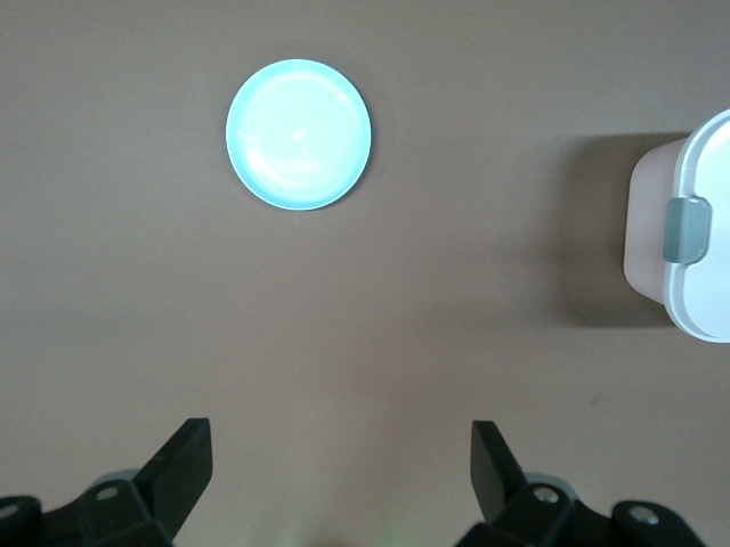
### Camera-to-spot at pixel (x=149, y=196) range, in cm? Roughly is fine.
60 cm

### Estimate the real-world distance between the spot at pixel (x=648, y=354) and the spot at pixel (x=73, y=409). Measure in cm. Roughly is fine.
84 cm

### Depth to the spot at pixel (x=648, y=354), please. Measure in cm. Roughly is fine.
62 cm

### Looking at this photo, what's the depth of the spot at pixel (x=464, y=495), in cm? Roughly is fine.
66 cm

